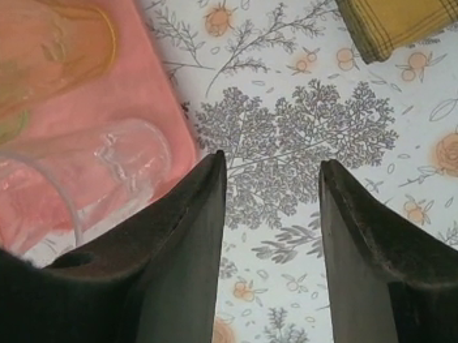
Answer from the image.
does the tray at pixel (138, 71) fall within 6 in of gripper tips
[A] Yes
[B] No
[B]
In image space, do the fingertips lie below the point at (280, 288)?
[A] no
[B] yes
[A]
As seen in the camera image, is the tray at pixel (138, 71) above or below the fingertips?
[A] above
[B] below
[A]
